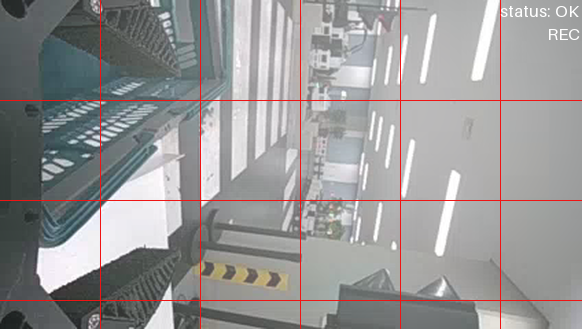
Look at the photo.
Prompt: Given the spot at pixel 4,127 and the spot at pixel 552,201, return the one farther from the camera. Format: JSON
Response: {"value": "spot at pixel 552,201"}

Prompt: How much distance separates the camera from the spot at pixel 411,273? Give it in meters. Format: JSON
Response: {"value_m": 2.60}

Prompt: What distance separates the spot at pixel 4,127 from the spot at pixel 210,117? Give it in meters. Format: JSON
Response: {"value_m": 2.52}

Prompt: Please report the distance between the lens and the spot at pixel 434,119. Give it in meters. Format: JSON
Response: {"value_m": 4.99}

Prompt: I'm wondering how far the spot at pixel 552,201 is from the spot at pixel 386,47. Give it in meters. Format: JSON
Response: {"value_m": 9.84}

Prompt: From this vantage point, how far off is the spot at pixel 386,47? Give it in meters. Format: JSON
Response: {"value_m": 10.80}

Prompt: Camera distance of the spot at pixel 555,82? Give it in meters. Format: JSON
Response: {"value_m": 2.30}

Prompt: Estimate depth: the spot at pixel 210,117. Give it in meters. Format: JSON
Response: {"value_m": 2.54}

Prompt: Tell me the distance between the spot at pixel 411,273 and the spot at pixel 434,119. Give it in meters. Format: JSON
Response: {"value_m": 3.23}

